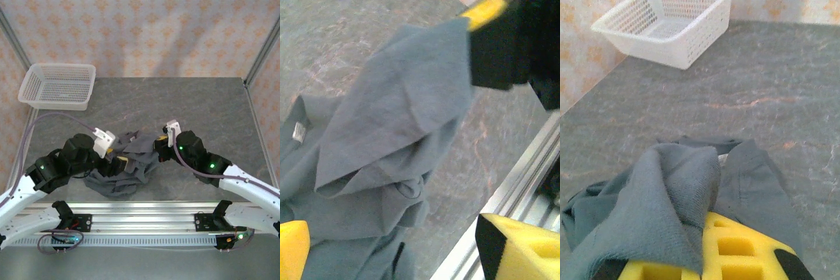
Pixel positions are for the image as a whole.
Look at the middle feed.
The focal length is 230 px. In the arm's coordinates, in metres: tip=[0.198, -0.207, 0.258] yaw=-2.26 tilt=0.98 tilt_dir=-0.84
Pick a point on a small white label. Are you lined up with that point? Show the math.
Small white label: pixel (298, 132)
Spot straight below the gripper: (356, 253)
Error right in the image: about -0.085 m
Error up in the image: about 0.140 m
Image right, in the arm's axes = (cos(yaw), sin(yaw)) = (cos(-2.26), sin(-2.26)) = (-0.636, -0.772)
Image up, in the arm's axes = (-sin(yaw), cos(yaw)) = (0.772, -0.636)
Move = error right * image right + error up * image up = -0.085 * (-0.636, -0.772) + 0.140 * (0.772, -0.636) = (0.162, -0.023) m
Target = tip + move = (0.198, -0.207) + (0.162, -0.023) = (0.360, -0.230) m
Length of the move = sqrt(0.162^2 + (-0.023)^2) = 0.164 m
Lined up (within 0.02 m)? 0.164 >= 0.02, so no
